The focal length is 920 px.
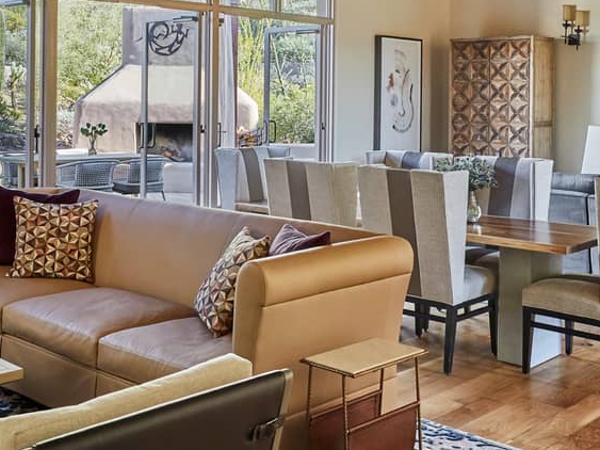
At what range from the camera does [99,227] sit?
450 centimetres

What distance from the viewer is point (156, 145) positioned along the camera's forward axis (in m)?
7.20

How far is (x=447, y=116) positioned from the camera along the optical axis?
9747 mm

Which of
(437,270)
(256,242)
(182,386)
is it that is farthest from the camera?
(437,270)

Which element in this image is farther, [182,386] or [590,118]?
[590,118]

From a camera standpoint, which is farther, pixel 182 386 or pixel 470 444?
pixel 470 444

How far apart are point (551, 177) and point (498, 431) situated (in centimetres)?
286

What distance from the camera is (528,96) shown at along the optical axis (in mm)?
9067

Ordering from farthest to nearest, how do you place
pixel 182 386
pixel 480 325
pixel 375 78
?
pixel 375 78 > pixel 480 325 > pixel 182 386

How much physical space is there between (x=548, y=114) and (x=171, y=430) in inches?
329

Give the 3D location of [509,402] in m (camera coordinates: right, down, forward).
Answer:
(0.94, 0.79, 4.25)

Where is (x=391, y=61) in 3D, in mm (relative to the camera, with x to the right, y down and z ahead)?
(890, -1612, 9081)

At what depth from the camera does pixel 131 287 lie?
166 inches

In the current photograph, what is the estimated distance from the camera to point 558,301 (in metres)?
4.52

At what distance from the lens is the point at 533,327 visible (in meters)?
4.68

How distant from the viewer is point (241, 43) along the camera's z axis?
782 centimetres

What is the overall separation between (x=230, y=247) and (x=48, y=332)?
0.82 meters

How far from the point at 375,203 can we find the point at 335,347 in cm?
170

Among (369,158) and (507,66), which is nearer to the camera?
(369,158)

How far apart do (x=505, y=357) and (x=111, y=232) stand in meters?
2.12

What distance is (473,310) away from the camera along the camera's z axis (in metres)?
4.87

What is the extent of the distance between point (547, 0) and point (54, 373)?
7.21 meters

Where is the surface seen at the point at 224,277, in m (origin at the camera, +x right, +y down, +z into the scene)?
(-0.29, 0.20, 3.47)
